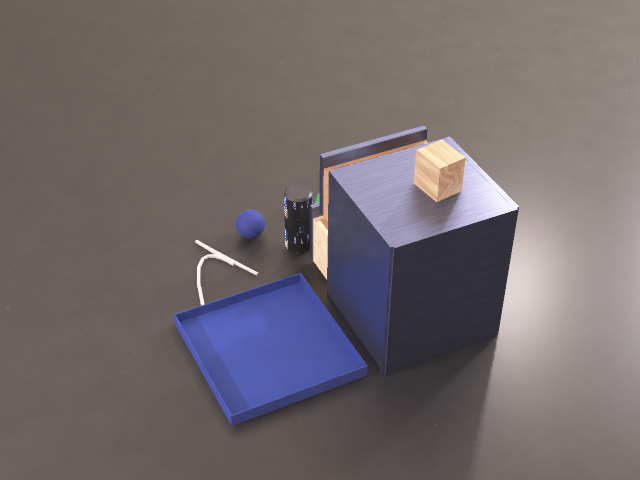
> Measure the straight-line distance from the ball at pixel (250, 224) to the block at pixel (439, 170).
Approximately 0.50 metres.
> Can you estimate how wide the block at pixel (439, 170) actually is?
Approximately 0.08 metres.
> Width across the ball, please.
Approximately 0.05 metres.
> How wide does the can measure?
Approximately 0.05 metres.
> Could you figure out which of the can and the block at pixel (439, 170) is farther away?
The can.
